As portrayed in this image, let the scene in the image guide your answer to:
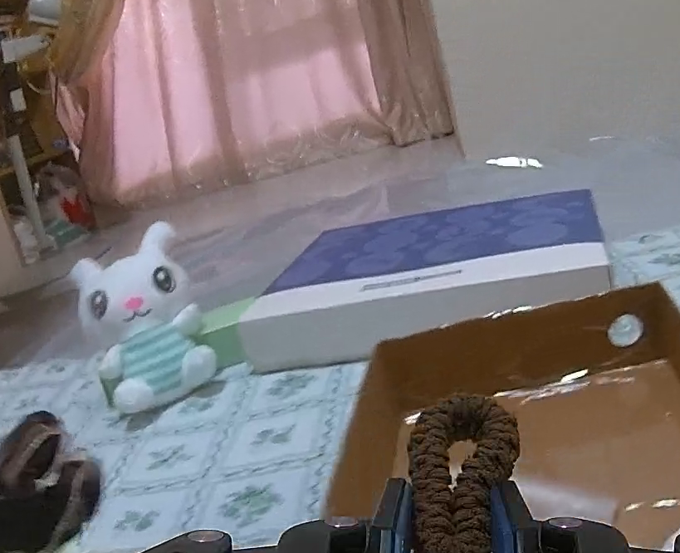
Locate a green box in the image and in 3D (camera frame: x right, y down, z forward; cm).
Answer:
(222, 325), at (-12.8, 5.1, 66.9)

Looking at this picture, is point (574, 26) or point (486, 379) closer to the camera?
point (486, 379)

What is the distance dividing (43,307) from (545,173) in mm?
1361

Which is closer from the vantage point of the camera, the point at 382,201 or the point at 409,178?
the point at 382,201

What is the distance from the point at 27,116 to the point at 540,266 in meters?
1.76

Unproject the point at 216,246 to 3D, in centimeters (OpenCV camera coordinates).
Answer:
(-25.8, -6.5, 127.7)

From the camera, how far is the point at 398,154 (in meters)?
1.90

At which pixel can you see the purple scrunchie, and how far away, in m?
(32,457), 0.201 m

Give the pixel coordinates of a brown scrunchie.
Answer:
[462,487]

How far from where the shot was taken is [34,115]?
6.418 feet

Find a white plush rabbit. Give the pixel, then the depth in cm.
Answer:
(144, 325), 60.8 cm

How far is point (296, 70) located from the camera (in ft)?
6.93

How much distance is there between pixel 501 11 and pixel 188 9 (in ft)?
4.22

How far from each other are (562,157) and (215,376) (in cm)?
86.7

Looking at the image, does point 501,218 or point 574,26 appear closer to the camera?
point 501,218

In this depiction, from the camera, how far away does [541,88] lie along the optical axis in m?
1.30

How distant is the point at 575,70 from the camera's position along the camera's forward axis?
1277 millimetres

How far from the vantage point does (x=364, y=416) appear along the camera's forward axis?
382 millimetres

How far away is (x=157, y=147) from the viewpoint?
89.36 inches

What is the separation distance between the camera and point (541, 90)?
4.279 feet

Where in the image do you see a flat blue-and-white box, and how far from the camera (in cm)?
(443,271), 56.9 cm

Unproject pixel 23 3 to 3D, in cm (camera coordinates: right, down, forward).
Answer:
(-131.4, -111.4, 211.0)
